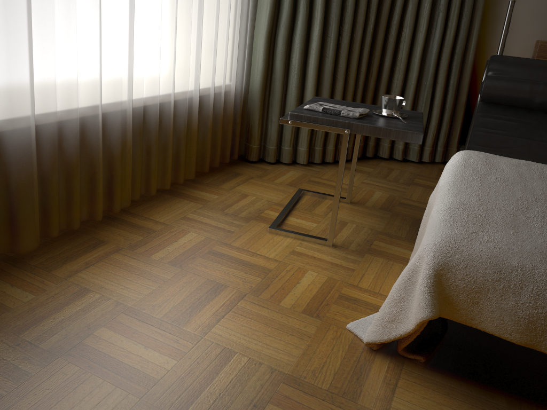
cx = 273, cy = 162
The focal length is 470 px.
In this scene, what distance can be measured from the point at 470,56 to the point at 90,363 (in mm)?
2901

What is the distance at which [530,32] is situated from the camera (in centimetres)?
317

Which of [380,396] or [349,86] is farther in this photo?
[349,86]

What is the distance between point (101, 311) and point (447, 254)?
3.23 feet

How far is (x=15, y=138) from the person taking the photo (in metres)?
1.45

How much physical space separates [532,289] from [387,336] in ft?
1.28

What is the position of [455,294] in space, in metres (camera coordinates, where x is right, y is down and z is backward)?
(0.46, 0.33, -1.18)

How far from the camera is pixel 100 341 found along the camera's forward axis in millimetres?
1259

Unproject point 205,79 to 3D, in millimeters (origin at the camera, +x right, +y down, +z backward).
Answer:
(-344, -421, -2386)

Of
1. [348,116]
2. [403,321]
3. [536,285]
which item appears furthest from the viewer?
[348,116]

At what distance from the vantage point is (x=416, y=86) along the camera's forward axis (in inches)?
125

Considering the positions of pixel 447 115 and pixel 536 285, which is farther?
pixel 447 115

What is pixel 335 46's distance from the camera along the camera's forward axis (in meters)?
2.77

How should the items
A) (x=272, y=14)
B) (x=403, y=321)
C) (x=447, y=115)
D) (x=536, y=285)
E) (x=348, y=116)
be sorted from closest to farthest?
(x=536, y=285) < (x=403, y=321) < (x=348, y=116) < (x=272, y=14) < (x=447, y=115)

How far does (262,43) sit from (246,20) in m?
0.16

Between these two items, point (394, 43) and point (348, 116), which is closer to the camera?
point (348, 116)

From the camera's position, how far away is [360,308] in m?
1.53

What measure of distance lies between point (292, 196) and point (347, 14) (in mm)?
1147

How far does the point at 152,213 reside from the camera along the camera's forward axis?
2.06m

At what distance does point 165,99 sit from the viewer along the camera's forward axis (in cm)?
212

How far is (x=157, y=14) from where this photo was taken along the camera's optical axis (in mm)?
1918

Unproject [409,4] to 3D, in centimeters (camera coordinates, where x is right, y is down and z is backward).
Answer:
(85, -99, -295)

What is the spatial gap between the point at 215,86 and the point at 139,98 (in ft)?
1.99
